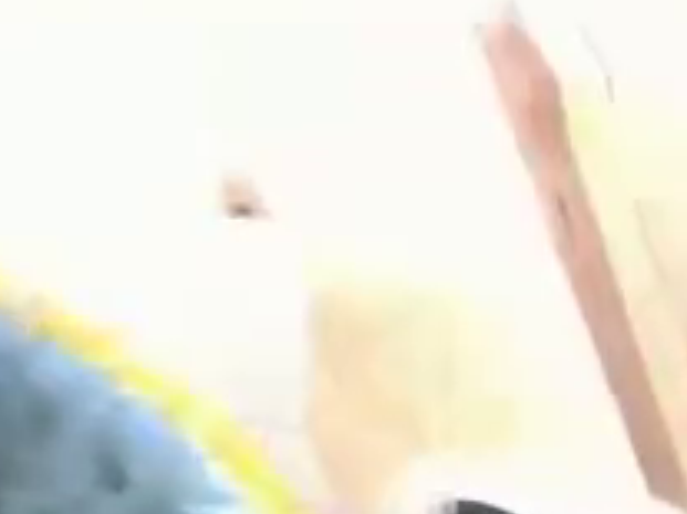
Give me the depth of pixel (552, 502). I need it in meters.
It's 0.167 meters away.

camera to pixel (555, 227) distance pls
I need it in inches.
6.8 inches from the camera.

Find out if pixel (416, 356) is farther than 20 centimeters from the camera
No

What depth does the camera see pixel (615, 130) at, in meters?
Around 0.179 meters.

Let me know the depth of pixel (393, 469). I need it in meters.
Approximately 0.160 meters.

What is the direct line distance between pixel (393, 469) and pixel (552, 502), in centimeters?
Estimated: 2.5 centimeters.

